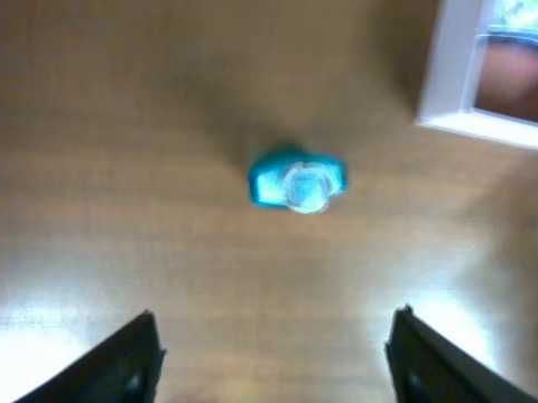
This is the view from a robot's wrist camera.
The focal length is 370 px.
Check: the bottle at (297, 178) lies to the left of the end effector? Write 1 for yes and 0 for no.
0
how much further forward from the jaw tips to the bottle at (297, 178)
0.138 metres
